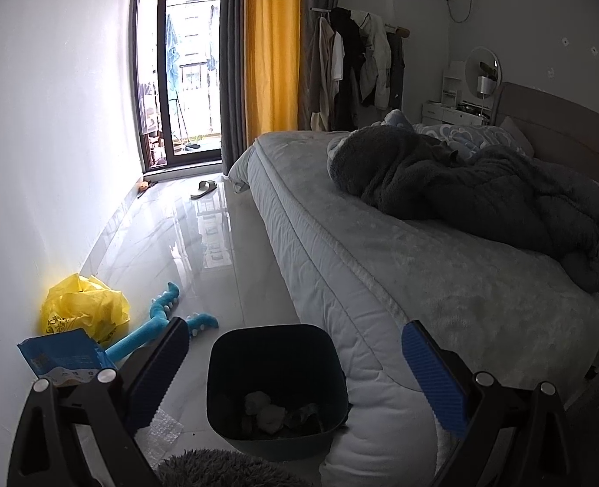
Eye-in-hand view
the surface at 501,267 depth estimate:
38 cm
estimated depth of the surface at 253,389:
57 cm
closer to viewer the surface at 304,127 vs the surface at 468,365:
the surface at 468,365
additional distance the surface at 83,288 beyond the surface at 390,330:
41 cm
range the surface at 212,250 to the surface at 304,127:
129 cm
the surface at 212,250 z distance from camera:
119 cm
the surface at 83,288 to the surface at 253,389 dist:
70 cm
